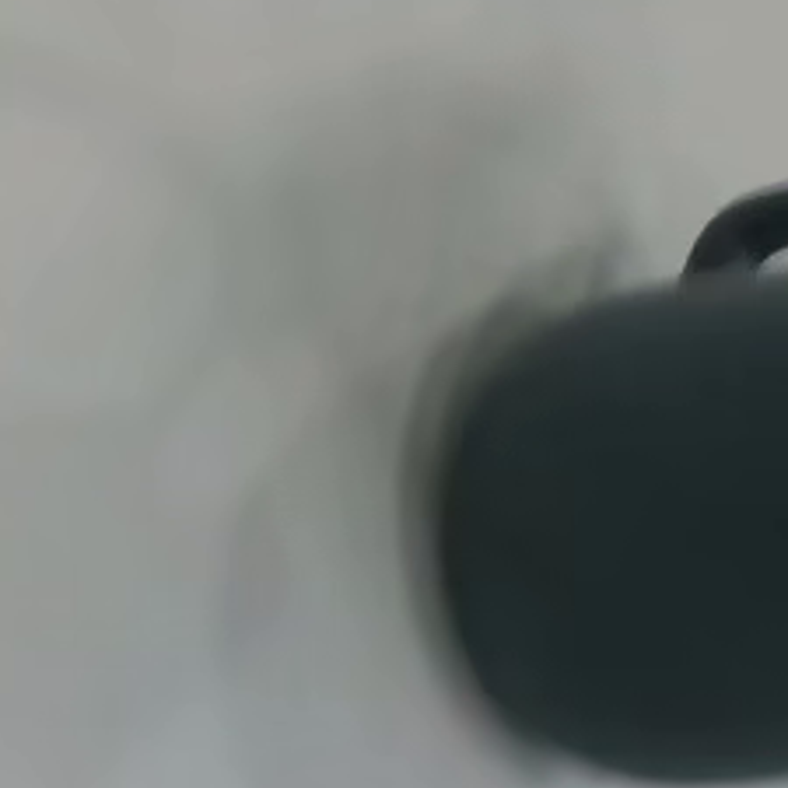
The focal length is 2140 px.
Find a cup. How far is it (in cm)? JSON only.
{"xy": [698, 569], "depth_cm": 33.2}
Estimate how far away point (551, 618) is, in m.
0.349
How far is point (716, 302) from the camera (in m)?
0.353
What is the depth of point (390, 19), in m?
0.377
